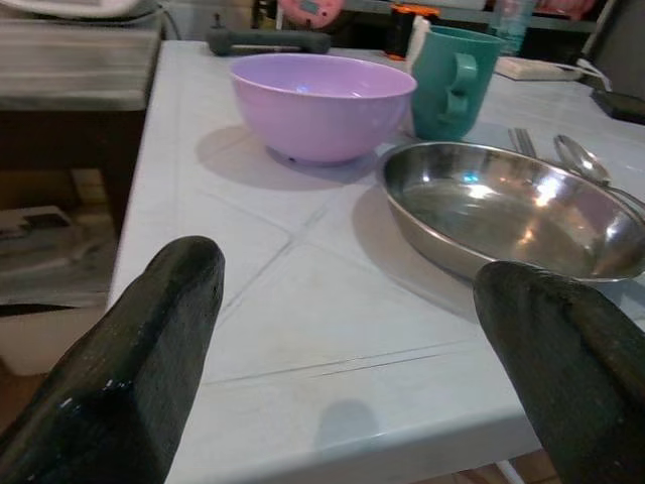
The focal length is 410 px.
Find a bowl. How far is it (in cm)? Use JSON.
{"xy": [318, 110], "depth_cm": 26.1}
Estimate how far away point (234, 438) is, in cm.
13.6
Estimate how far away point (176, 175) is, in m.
0.29
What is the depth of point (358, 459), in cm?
14.1
